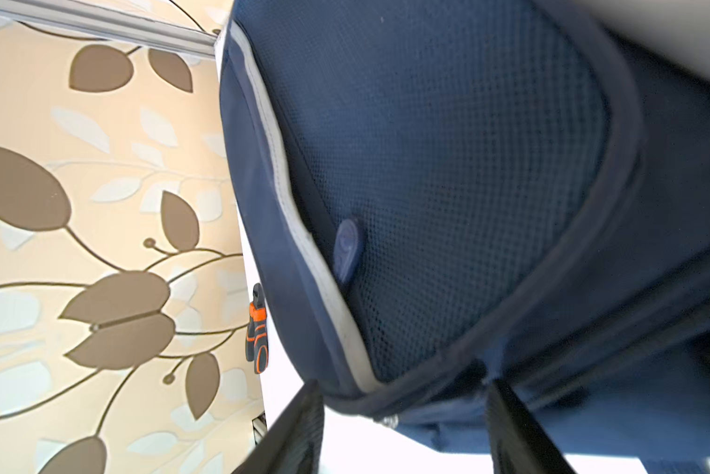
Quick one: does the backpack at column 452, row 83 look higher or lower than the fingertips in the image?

higher

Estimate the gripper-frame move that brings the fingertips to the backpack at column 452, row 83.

13 mm to the right, 81 mm up, 25 mm forward

